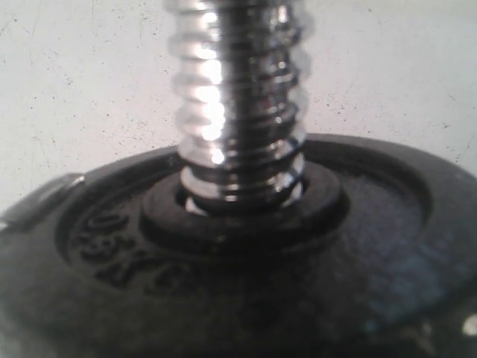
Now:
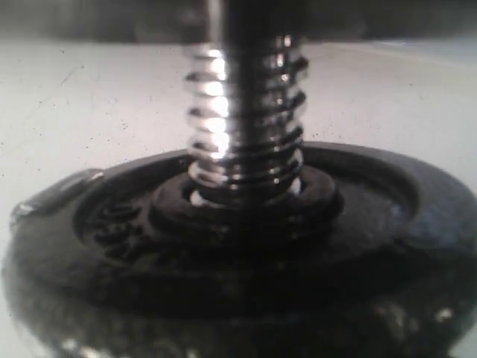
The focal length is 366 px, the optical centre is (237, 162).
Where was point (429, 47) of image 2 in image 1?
out of view
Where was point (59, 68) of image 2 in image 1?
out of view
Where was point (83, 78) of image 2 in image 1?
[19, 29]
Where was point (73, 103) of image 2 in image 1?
[11, 57]
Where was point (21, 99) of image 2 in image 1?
out of view
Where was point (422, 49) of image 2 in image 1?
out of view
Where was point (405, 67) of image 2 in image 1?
out of view
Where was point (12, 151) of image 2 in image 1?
out of view
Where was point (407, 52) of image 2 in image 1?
out of view
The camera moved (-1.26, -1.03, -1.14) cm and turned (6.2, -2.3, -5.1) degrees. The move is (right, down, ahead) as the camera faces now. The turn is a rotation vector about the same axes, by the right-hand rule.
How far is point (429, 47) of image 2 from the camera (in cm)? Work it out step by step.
Match in image 1: out of view, so can't triangulate
Estimated depth ≈ 22.7 cm
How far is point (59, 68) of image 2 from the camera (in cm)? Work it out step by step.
Match in image 1: out of view, so can't triangulate
Estimated depth ≈ 25.6 cm
